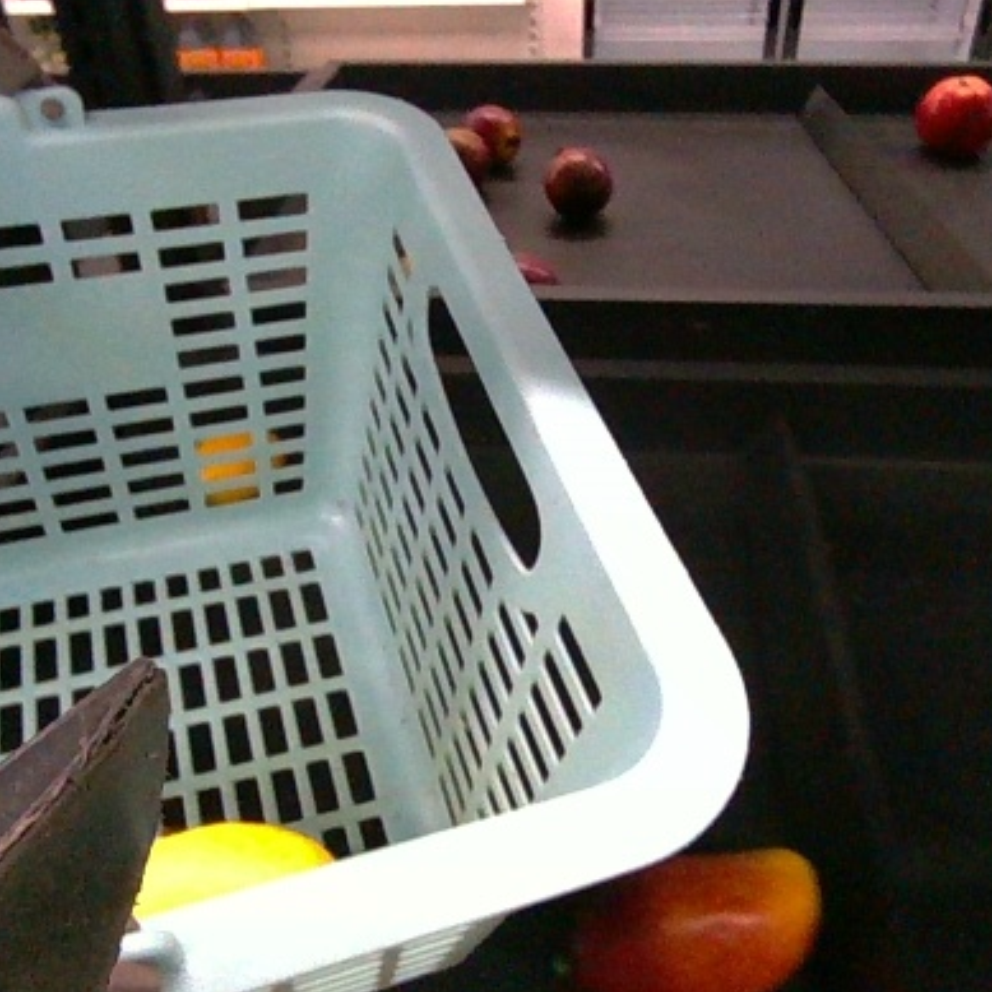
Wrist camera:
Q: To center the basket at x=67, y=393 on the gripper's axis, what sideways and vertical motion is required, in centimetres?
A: left 17.6 and down 9.8
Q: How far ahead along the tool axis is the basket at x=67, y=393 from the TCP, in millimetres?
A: 277
